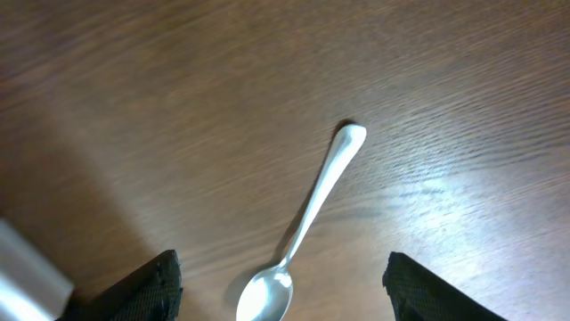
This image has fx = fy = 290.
### Would a block dropped immediately to the image-left of the spoon located at <265, 297> crowd the space between the spoon located at <265, 297> and the shiny handle located at <351, 135>?
no

### In standard pixel coordinates, does the shiny handle located at <351, 135> have a smaller x-coordinate than the spoon located at <265, 297>?
no

### If each object's y is its pixel distance from the top edge of the image, which is farther from zero, the spoon located at <265, 297> or the shiny handle located at <351, 135>?
the spoon

